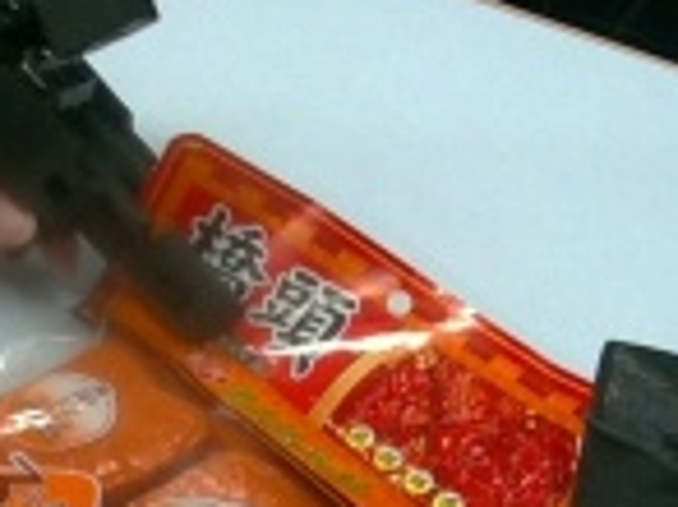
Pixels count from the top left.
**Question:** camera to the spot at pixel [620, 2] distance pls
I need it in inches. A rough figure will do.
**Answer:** It's 66in away.

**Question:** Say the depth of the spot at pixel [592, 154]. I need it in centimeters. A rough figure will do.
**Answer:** 48cm, roughly.

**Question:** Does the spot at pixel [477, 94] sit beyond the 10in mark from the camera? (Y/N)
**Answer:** Y

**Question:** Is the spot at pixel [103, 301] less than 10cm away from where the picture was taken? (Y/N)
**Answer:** N

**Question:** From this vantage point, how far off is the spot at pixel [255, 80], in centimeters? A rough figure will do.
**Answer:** Close to 53cm.

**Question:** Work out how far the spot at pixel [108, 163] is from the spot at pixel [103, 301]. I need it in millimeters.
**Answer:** Straight line: 51mm.

